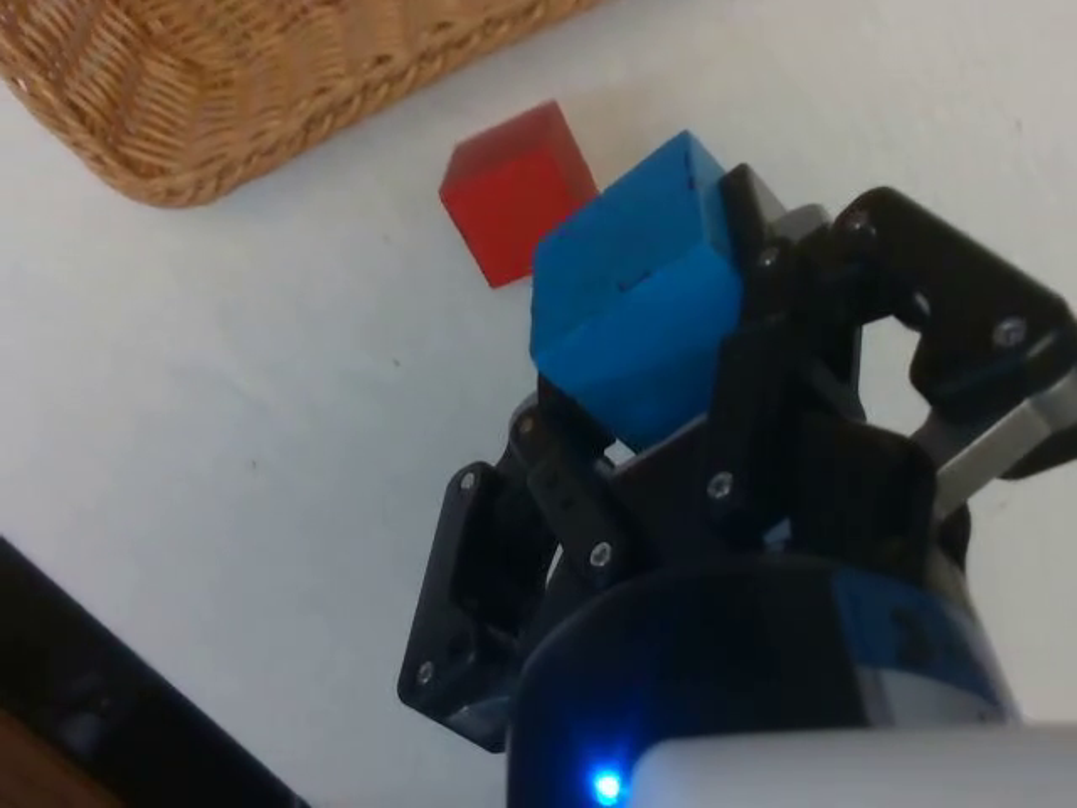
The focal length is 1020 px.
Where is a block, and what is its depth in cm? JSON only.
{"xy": [517, 177], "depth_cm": 40.2}
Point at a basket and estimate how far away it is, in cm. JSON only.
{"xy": [180, 100], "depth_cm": 42.0}
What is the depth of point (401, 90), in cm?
37.1
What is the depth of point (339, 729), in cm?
71.4
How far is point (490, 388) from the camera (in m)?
0.526
